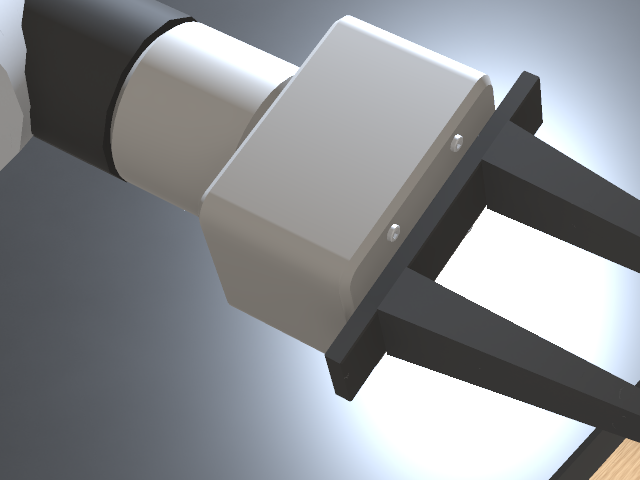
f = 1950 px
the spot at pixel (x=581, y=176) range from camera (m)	0.554
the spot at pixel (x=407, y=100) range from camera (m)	0.554
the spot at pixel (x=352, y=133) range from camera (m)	0.551
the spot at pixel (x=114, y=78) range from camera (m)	0.579
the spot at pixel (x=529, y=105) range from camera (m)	0.576
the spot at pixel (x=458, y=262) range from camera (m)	0.852
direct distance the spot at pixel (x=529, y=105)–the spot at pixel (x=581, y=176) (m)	0.033
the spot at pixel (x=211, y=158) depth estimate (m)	0.566
